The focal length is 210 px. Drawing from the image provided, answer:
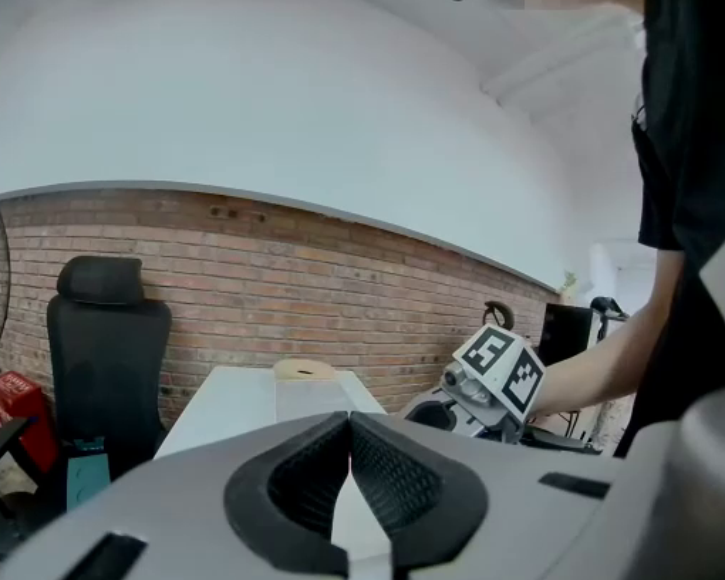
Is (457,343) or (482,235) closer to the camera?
(482,235)

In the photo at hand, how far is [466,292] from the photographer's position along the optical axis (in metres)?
1.30

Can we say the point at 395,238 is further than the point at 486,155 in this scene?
No

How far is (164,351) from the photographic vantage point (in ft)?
1.84

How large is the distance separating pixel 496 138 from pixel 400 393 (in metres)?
1.79

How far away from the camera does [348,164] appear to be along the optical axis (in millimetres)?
802

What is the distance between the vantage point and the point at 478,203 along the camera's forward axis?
112.8 cm

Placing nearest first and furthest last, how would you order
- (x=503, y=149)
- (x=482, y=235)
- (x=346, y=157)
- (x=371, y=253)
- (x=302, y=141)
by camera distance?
(x=302, y=141) → (x=346, y=157) → (x=371, y=253) → (x=482, y=235) → (x=503, y=149)

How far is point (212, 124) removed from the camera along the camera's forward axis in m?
0.57

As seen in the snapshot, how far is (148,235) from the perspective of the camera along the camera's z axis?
60.6 cm

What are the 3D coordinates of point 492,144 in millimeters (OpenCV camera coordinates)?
(877, -979, 1195)

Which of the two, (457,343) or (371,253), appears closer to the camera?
(371,253)

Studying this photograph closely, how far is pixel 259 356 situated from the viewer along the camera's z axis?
0.81 meters

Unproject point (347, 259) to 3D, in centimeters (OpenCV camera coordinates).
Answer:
(-6.6, -13.8, 96.2)

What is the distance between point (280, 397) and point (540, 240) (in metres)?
2.07

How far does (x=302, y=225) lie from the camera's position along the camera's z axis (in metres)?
0.87

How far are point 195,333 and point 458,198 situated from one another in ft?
4.55

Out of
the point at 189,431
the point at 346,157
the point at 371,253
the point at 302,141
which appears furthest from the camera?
the point at 371,253

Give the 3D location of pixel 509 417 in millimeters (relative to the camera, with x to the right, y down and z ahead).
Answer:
(151, 125, 174)

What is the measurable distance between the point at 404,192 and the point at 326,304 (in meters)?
0.61

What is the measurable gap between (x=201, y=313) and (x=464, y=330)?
143.0 centimetres

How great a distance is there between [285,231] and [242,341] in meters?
0.49

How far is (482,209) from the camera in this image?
3.756 ft
